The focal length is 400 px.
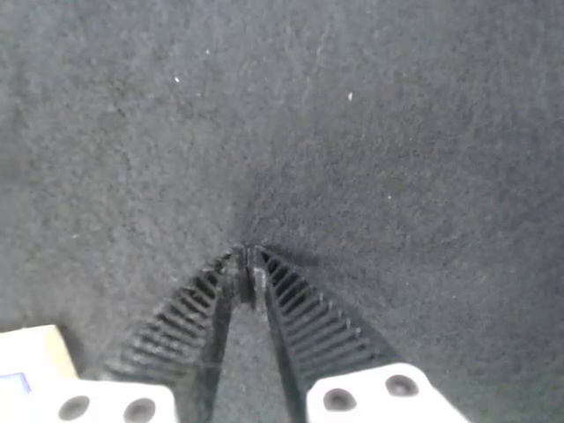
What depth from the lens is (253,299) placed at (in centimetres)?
12.3

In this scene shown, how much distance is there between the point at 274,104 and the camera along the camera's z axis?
0.374 ft

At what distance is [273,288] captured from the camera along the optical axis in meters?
0.10

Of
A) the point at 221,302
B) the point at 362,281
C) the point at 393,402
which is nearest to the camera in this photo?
the point at 393,402

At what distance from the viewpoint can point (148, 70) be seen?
11.3 centimetres

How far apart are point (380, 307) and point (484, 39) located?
8.3 cm

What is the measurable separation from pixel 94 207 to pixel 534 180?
0.13 m

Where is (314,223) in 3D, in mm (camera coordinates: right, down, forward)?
(11, 5, 121)

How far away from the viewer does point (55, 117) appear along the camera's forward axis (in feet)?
0.39

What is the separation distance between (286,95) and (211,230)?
0.152ft

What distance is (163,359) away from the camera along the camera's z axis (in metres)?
0.08

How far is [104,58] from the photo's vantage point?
0.371ft

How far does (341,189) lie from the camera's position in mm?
119

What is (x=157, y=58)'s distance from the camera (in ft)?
0.37

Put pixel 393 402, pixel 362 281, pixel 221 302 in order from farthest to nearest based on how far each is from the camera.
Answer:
pixel 362 281, pixel 221 302, pixel 393 402

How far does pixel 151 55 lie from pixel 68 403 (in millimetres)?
87

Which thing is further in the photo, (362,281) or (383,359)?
(362,281)

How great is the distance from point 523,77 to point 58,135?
0.435 feet

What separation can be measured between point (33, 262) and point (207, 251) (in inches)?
2.22

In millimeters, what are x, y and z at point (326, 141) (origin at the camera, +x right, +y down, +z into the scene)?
(14, -18, 116)

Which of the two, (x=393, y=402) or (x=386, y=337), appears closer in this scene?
(x=393, y=402)

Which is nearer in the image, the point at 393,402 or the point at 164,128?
the point at 393,402

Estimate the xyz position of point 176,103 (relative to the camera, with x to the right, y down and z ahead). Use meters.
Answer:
(-0.029, -0.029, 0.115)
